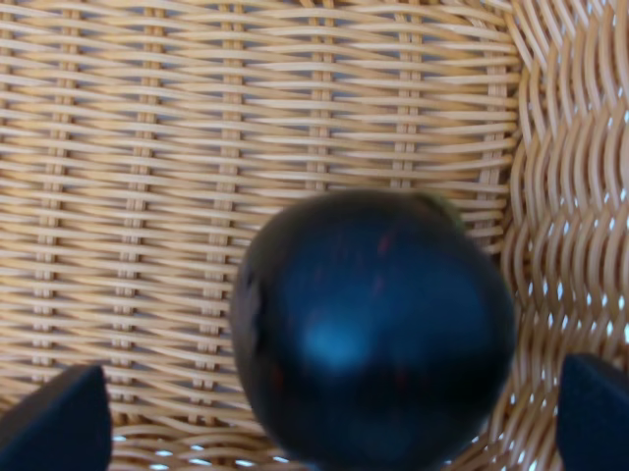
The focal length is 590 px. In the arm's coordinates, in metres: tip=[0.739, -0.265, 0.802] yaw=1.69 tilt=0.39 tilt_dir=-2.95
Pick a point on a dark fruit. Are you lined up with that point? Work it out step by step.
Dark fruit: at (374, 326)
Where the gripper would land: (337, 391)
Offset right in the image ≈ 0.007 m
Offset up in the image ≈ 0.014 m
Image right, in the arm's axes = (cos(yaw), sin(yaw)) = (cos(1.69), sin(1.69)) = (-0.119, 0.993)
Image up, in the arm's axes = (-sin(yaw), cos(yaw)) = (-0.993, -0.119)
Move = offset right * image right + offset up * image up = 0.007 * (-0.119, 0.993) + 0.014 * (-0.993, -0.119) = (-0.015, 0.005) m
Target = tip + move = (0.739, -0.265) + (-0.015, 0.005) = (0.724, -0.260) m
Distance to move = sqrt((-0.015)^2 + 0.005^2) = 0.016 m
Lined up (within 0.02 m)? 0.016 < 0.02, so yes
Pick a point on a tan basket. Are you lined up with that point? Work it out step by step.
Tan basket: at (164, 123)
Where the gripper would land: (337, 391)
Offset right in the image ≈ -0.050 m
Offset up in the image ≈ 0.066 m
Image right, in the arm's axes = (cos(yaw), sin(yaw)) = (cos(1.69), sin(1.69)) = (-0.119, 0.993)
Image up, in the arm's axes = (-sin(yaw), cos(yaw)) = (-0.993, -0.119)
Move = offset right * image right + offset up * image up = -0.050 * (-0.119, 0.993) + 0.066 * (-0.993, -0.119) = (-0.060, -0.058) m
Target = tip + move = (0.739, -0.265) + (-0.060, -0.058) = (0.679, -0.323) m
Distance to move = sqrt((-0.060)^2 + (-0.058)^2) = 0.083 m
Lined up (within 0.02 m)? 0.083 >= 0.02, so no
